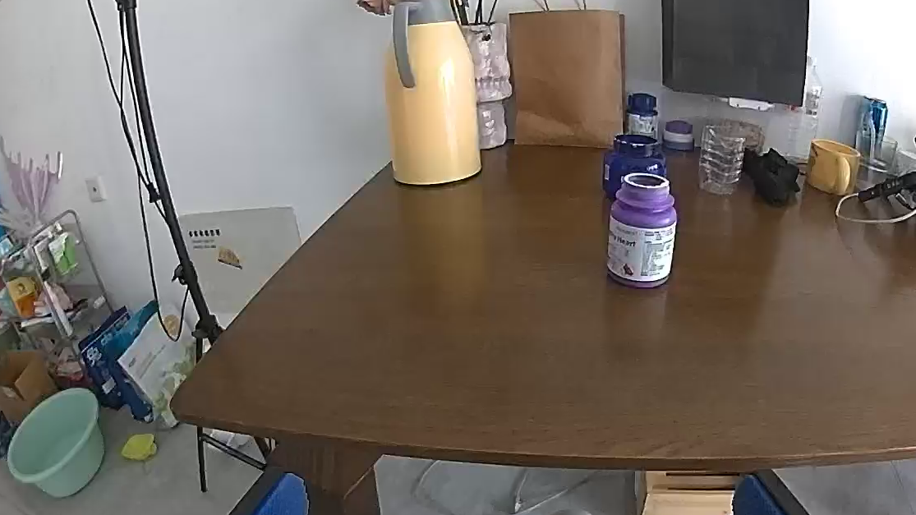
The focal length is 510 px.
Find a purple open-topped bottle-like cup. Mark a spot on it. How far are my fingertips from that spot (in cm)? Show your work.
Where the fingertips would meet: at (517, 459), depth ≈ 13.1 cm
Purple open-topped bottle-like cup: at (642, 231), depth ≈ 44.1 cm
Forward = object depth − fingertip depth = 44.1 − 13.1 = 31.0 cm
Right of the fingertips ≈ 11.1 cm
Down from the fingertips ≈ -12.0 cm
Straight-line distance = √(forward² + right² + down²) = √(31.0² + 11.1² + (-12.0)²) = 35.0 cm
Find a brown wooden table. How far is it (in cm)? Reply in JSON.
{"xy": [490, 346], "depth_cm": 41.0}
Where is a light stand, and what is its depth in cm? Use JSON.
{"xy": [139, 74], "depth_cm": 62.4}
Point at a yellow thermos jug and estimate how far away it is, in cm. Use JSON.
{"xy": [434, 91], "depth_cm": 66.0}
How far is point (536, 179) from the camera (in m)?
0.75
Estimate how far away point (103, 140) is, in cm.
105.5
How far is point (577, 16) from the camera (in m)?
0.78
